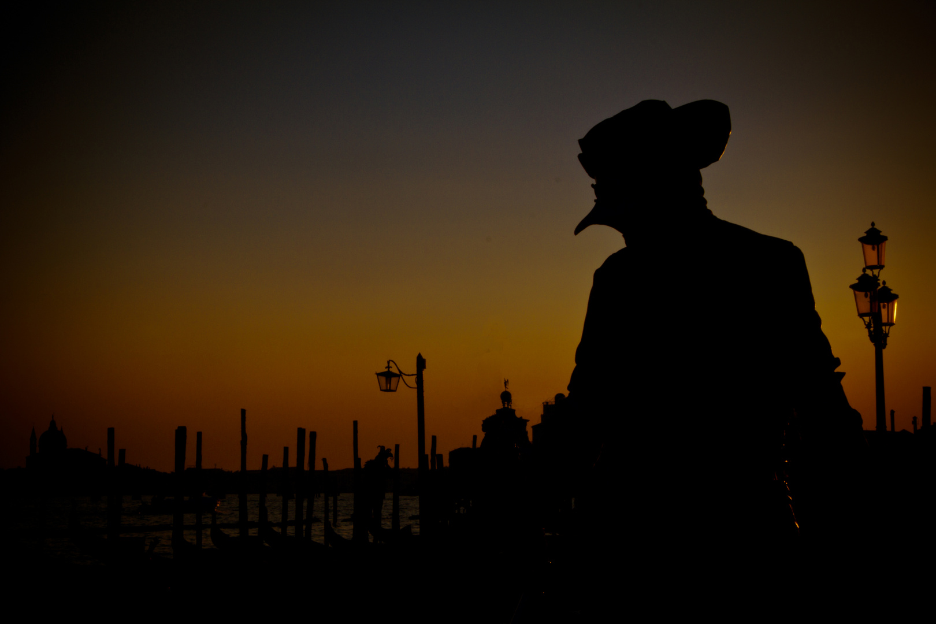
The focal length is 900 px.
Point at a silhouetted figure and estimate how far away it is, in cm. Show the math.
Pixel: (698, 358)
Edge pixels: (646, 100), (739, 549)
Span in the image = sqrt((739 - 646)^2 + (549 - 100)^2) = 459 px
Actual span ≈ 111.5 cm
Distance = focal length * actual span / span in the image = 900 * 111.5 / 459 = 218.6 cm
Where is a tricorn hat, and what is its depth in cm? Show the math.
Pixel: (657, 136)
Edge pixels: (582, 149), (730, 125)
Span in the image = sqrt((730 - 582)^2 + (149 - 125)^2) = 150 px
Actual span ≈ 37.2 cm
Distance = focal length * actual span / span in the image = 900 * 37.2 / 150 = 223.2 cm
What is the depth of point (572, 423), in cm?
218.7
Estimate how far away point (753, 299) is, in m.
2.198
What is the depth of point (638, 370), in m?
2.196
